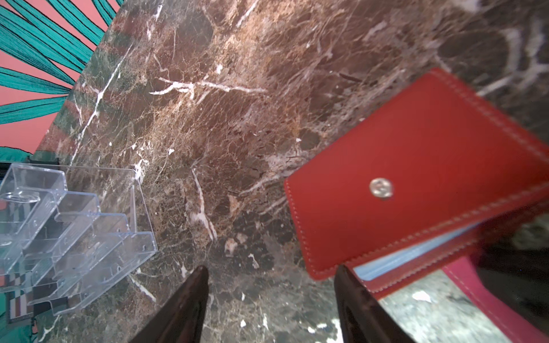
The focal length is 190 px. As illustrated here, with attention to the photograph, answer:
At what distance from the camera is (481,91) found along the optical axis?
0.10 m

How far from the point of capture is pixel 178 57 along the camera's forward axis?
0.22m

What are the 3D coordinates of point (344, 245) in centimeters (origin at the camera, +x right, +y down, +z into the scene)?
(3.7, 3.7, 9.6)

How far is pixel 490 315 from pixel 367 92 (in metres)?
0.13

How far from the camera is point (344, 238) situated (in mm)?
97

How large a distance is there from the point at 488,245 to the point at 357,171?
2.63 inches

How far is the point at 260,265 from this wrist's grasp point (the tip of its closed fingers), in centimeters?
6.9

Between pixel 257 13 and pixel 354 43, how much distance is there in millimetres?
95

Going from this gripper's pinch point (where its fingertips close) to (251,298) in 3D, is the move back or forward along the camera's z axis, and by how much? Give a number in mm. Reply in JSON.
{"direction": "forward", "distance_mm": 66}

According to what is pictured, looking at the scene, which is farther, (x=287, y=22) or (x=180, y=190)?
(x=180, y=190)

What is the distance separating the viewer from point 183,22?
22.4cm

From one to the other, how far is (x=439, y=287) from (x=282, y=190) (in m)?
0.11

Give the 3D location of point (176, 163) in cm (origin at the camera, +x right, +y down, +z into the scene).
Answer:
(-10.3, -0.3, 21.4)

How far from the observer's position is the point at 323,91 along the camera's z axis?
145 mm

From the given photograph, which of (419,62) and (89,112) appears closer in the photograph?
(419,62)

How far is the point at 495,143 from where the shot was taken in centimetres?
7.5

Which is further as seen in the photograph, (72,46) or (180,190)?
(72,46)

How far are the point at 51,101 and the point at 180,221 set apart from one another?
16.98 inches

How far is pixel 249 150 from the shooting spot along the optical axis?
17.1cm

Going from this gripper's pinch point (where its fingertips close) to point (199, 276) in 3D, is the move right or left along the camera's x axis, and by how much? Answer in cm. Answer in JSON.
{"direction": "left", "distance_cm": 3.1}

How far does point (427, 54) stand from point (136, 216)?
0.32 m

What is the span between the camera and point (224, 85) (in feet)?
0.62

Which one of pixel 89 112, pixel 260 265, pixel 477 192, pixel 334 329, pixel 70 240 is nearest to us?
pixel 477 192

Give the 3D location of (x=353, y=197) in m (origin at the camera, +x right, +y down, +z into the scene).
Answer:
(0.044, 0.015, 0.101)

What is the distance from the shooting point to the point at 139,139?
249 millimetres

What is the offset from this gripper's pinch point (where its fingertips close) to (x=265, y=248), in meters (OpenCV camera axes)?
(-0.004, 0.013, 0.063)

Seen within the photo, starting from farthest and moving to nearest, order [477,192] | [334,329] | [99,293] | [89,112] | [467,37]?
1. [89,112]
2. [99,293]
3. [334,329]
4. [467,37]
5. [477,192]
